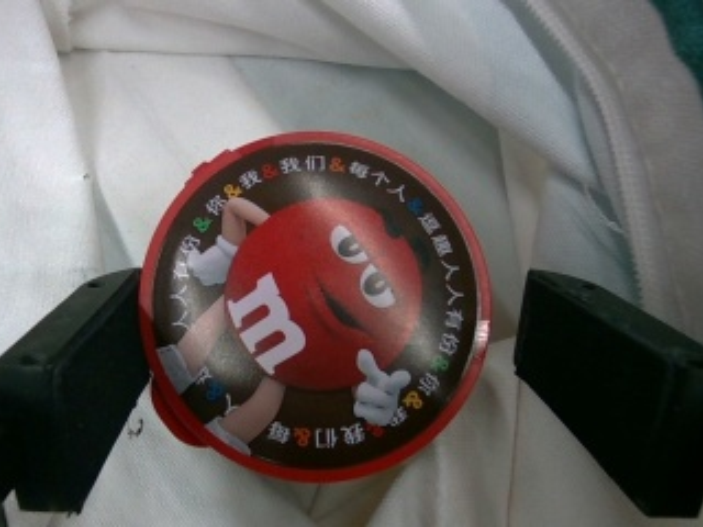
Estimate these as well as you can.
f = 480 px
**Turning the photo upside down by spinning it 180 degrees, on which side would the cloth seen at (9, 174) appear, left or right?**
Right

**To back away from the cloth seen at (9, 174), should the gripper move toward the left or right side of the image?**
Right

